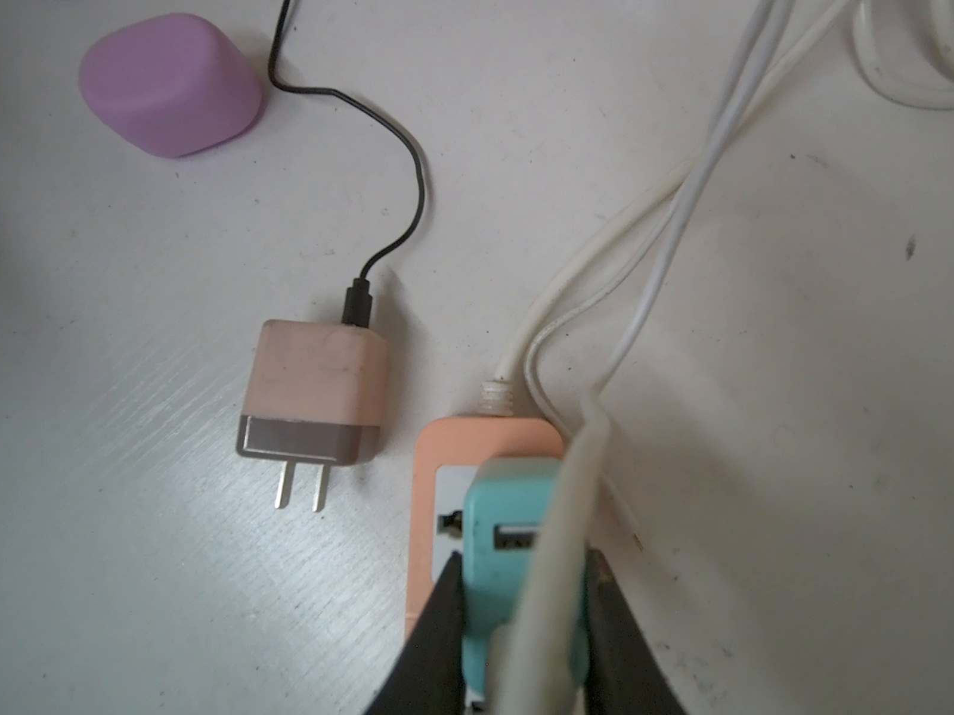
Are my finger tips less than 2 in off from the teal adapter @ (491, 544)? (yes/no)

yes

